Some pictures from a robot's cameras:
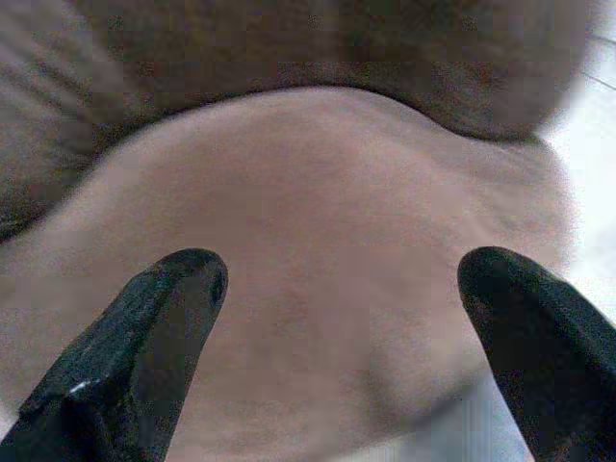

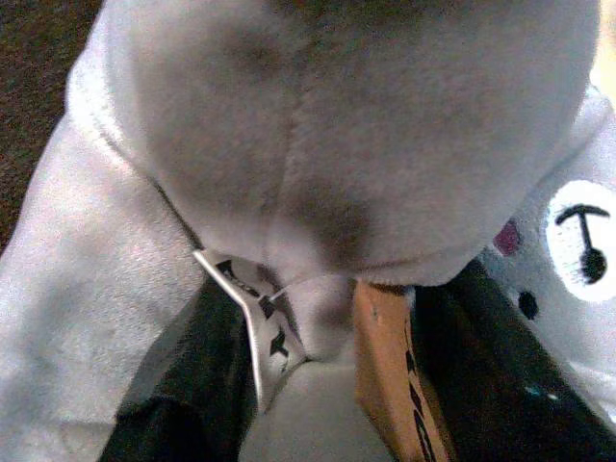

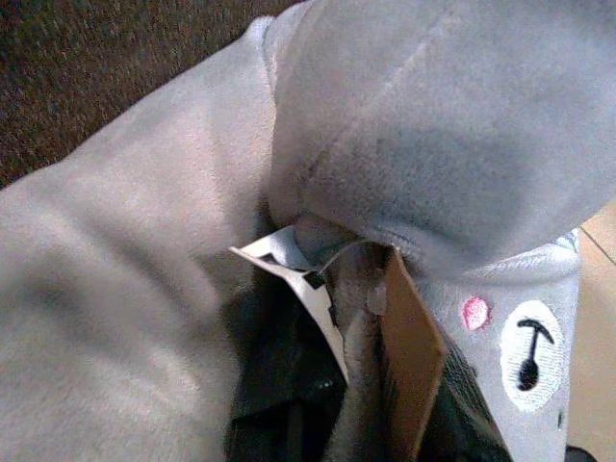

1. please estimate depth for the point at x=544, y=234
That's 8.3 cm.
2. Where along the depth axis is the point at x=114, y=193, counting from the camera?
Its depth is about 8.5 cm.
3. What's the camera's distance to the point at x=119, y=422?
About 6.9 cm from the camera.
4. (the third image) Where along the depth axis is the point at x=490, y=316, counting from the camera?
About 9.6 cm.
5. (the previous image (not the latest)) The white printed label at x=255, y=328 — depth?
Its depth is about 7.5 cm.
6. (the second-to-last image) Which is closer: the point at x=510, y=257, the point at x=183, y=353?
The point at x=183, y=353 is closest.
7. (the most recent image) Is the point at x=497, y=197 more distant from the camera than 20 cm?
nope
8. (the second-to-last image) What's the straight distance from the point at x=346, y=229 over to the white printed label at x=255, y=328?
That's roughly 2.7 cm.
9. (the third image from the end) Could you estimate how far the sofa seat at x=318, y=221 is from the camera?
It's roughly 43.4 cm from the lens.
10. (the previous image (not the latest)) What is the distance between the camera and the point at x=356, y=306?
About 8.3 cm from the camera.
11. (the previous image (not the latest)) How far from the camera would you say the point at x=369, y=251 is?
Estimated at 6.7 cm.
